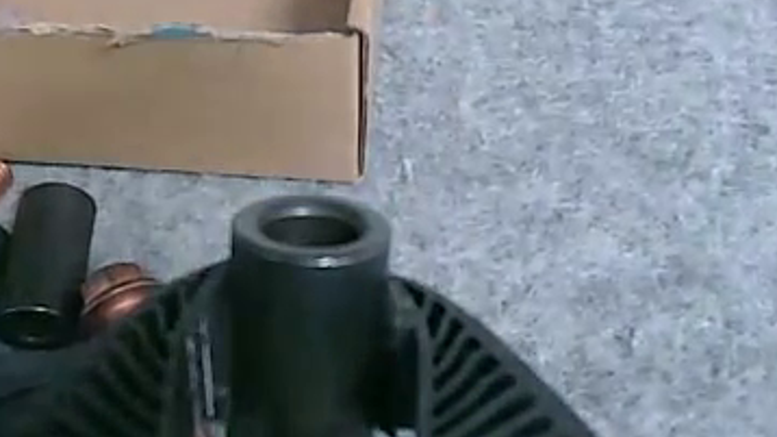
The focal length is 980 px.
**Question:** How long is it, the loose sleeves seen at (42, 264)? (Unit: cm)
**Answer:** About 3.7 centimeters, I think.

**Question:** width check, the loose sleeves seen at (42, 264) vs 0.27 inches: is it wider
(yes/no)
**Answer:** Yes.

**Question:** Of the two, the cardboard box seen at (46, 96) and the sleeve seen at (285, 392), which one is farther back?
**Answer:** That's the cardboard box.

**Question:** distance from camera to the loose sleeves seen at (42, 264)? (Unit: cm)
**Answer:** I'd say 21.3 centimeters.

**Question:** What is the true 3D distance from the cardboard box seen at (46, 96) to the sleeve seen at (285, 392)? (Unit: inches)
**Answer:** About 5.1 inches.

